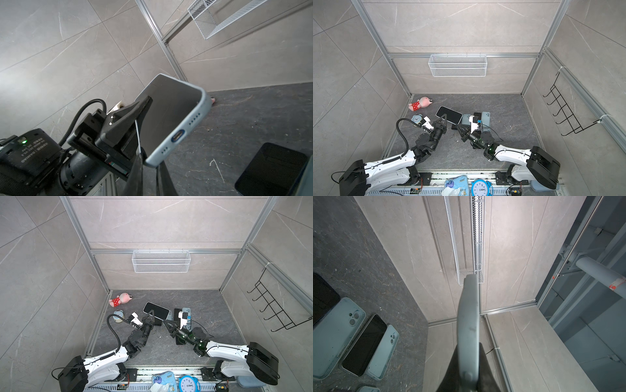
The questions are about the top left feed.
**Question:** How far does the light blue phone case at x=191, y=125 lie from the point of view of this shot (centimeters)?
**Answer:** approximately 7.9cm

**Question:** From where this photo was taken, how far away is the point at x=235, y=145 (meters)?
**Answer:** approximately 0.335m

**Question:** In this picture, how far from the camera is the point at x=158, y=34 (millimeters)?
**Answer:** approximately 750mm

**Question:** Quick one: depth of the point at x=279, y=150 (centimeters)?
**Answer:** approximately 26.1cm

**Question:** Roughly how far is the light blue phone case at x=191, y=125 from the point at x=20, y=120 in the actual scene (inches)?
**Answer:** approximately 28.7in

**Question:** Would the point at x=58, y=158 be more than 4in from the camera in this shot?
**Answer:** yes

